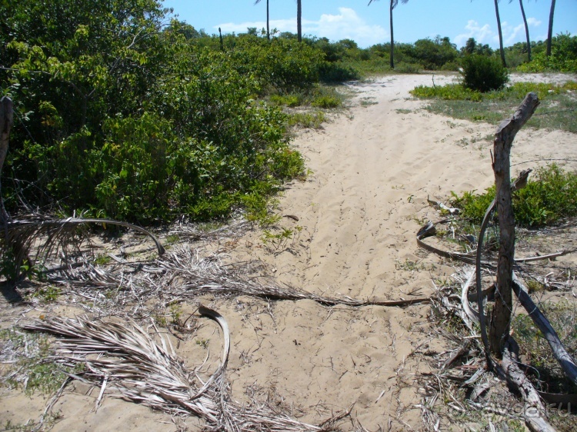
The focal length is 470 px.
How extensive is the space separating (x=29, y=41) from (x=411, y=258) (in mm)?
5355

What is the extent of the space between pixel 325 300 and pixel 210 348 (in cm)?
108

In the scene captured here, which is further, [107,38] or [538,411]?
[107,38]

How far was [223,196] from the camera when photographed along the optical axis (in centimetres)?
561

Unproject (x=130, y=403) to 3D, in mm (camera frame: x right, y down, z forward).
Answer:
(-928, 1104, 2740)

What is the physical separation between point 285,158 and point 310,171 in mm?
416

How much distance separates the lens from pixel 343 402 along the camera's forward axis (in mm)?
2941

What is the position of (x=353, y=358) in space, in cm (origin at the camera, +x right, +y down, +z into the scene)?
(46, 102, 333)

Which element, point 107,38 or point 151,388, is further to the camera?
point 107,38

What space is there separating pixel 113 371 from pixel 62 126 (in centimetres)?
344

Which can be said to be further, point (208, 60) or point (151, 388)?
point (208, 60)

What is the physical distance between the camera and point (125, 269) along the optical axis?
13.7 ft

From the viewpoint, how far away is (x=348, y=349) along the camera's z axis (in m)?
3.41

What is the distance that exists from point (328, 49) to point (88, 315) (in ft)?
73.5

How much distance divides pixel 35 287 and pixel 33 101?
2716 millimetres

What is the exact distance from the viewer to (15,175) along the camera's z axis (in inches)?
205

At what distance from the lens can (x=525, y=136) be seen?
26.1 feet

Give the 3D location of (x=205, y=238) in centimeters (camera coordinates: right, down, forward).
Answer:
(-86, 23, 482)

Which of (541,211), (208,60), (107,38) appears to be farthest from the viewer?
(208,60)

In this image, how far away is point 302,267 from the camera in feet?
14.7

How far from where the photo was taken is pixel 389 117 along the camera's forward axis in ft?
34.0

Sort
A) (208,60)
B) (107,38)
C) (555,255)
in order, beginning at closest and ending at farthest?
(555,255), (107,38), (208,60)

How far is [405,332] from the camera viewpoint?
11.6ft
